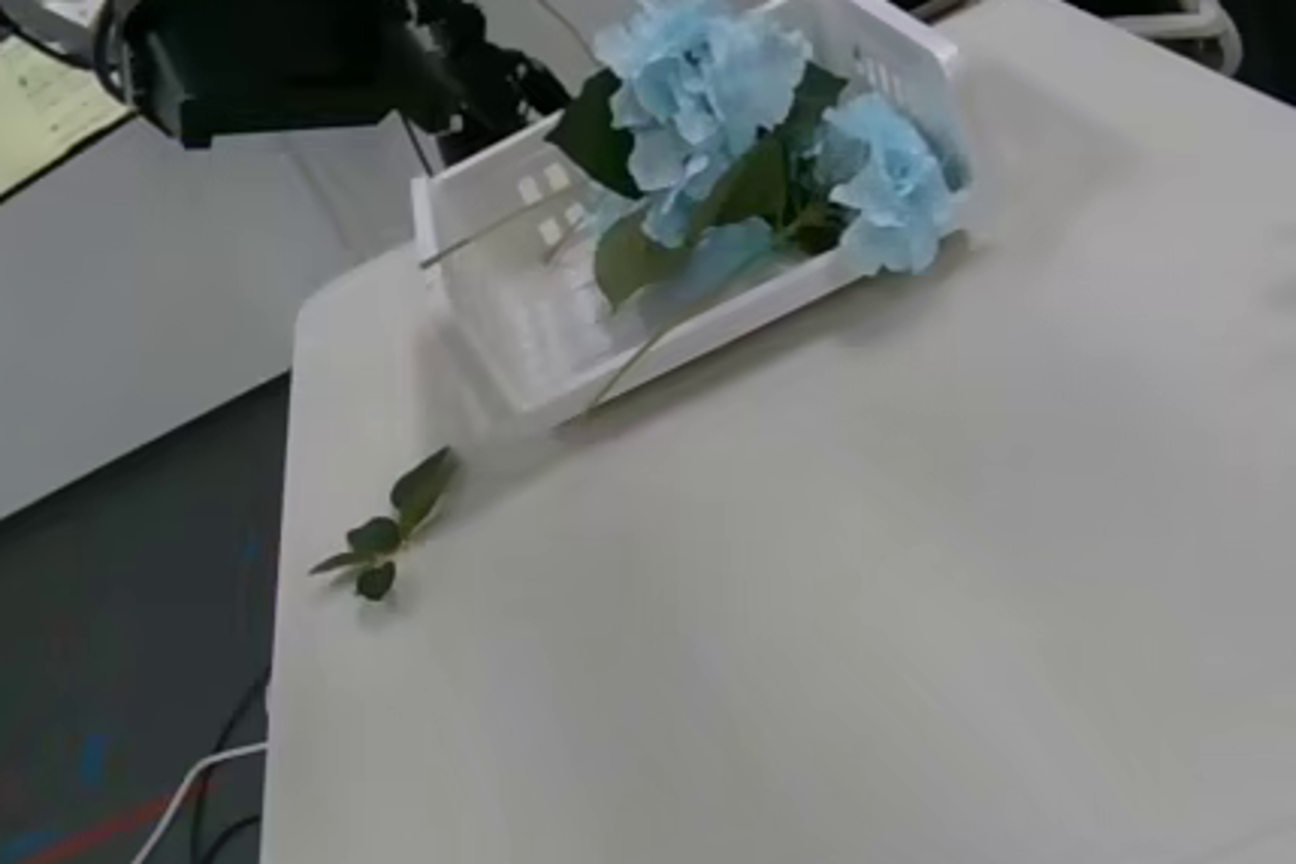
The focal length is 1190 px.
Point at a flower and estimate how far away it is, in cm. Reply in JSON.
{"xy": [901, 206], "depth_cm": 72.1}
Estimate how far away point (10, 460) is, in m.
2.61
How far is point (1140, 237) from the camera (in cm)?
70.4
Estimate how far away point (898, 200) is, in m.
0.72
